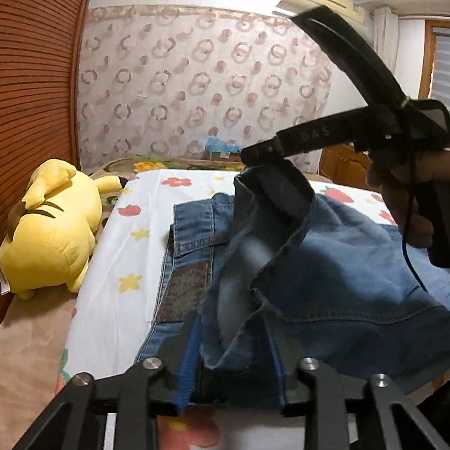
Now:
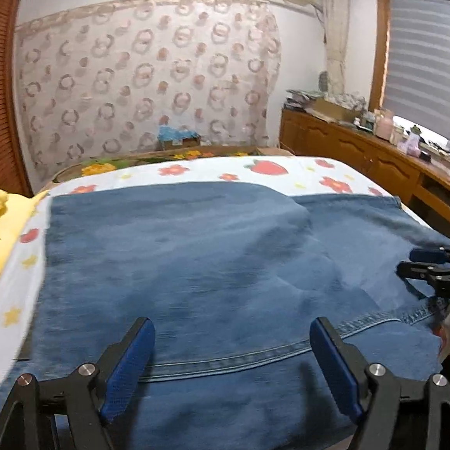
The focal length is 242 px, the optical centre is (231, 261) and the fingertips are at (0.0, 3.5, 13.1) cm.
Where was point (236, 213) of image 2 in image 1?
[342, 228]
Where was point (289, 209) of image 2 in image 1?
[381, 232]
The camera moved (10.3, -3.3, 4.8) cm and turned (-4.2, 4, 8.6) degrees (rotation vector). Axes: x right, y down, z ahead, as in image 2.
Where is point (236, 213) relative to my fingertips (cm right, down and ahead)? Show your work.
In image 1: (342, 228)
Lens distortion: too large to triangulate
Estimated depth: about 23.0 cm
Right of the camera = (x - centre x) * depth / focal length = (236 - 231) * 23.0 / 242 = 0.5 cm
Down from the camera = (y - centre y) * depth / focal length = (213 - 261) * 23.0 / 242 = -4.6 cm
From the fingertips = (right, down, depth) - fingertips = (0.5, -4.6, 23.0) - (0.0, 3.5, 13.1) = (0.5, -8.1, 9.9) cm
If I closed now, would that point be between the fingertips? no
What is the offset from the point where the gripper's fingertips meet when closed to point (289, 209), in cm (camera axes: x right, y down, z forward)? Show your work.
In image 1: (381, 232)
Lens distortion: too large to triangulate
Estimated depth: about 24.0 cm
Right of the camera: about 6.0 cm
Down from the camera: about -5.4 cm
From the fingertips = (right, down, depth) - fingertips = (6.0, -5.4, 24.0) - (0.0, 3.5, 13.1) = (6.0, -8.9, 10.9) cm
If I closed now, would that point be between the fingertips? no
